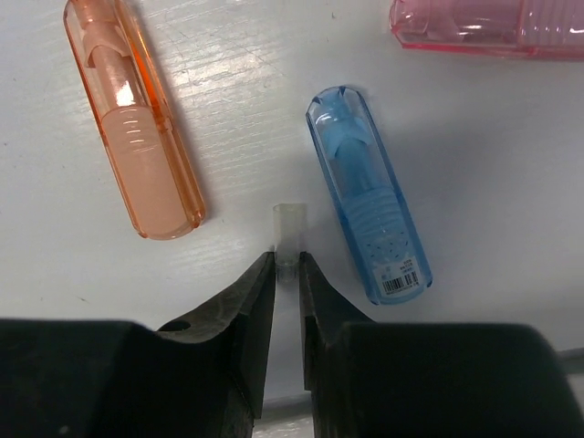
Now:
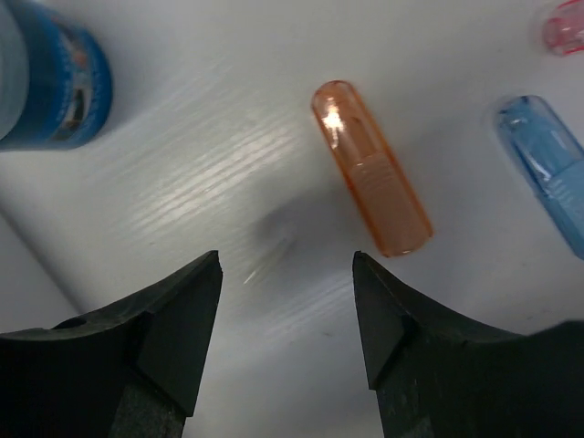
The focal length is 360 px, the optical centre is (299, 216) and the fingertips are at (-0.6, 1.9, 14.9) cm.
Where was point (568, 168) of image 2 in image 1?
[369, 192]
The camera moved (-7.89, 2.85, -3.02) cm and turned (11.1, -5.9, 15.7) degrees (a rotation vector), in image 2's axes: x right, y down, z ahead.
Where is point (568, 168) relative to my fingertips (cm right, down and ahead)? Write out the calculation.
In image 1: (369, 192)
Lens distortion: small
Corrected for the turn = (369, 192) rotated by (-11.1, 5.9, -15.7) degrees = (408, 238)
Parallax in x = 408 - 568 = -160 px
Pixels from centre = 408 - 299 = 109 px
Depth = (focal length · move right - pixels from centre · move ahead) / parallax = (360 · (-7.89) - 109 · (-3.02)) / (-160) = (-2840.4 - (-329.18)) / (-160) = -2511.22 / (-160) = 15.7 cm
Right of the camera ≈ 11.9 cm
Down from the camera ≈ -2.1 cm
Offset = (right, down, depth) - fingertips = (11.9, -2.1, 15.7) - (-0.6, 1.9, 14.9) = (12.5, -4.0, 0.8) cm
Between the fingers? no
